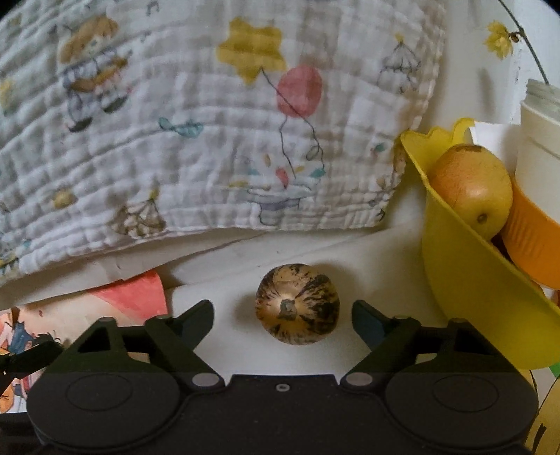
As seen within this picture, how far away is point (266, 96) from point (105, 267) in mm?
156

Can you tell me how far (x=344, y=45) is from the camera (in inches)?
3.70

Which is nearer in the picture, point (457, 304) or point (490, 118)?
point (457, 304)

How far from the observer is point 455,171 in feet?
0.386

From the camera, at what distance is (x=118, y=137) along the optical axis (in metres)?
0.100

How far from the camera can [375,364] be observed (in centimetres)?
6.1

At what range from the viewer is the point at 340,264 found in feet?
0.669

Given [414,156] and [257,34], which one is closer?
[257,34]

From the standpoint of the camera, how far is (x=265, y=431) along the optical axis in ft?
0.128

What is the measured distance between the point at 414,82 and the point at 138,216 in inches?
6.73

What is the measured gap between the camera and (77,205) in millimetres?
112

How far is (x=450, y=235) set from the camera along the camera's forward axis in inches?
4.39

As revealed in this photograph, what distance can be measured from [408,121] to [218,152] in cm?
11.1

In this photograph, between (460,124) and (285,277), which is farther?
(460,124)

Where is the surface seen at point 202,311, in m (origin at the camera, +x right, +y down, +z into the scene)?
(-0.039, 0.034, 0.120)

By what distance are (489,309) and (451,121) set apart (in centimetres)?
15.7

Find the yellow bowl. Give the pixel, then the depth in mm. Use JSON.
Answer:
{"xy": [465, 280], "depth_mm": 107}

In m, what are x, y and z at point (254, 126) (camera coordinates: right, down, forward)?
(-0.014, -0.053, 0.113)
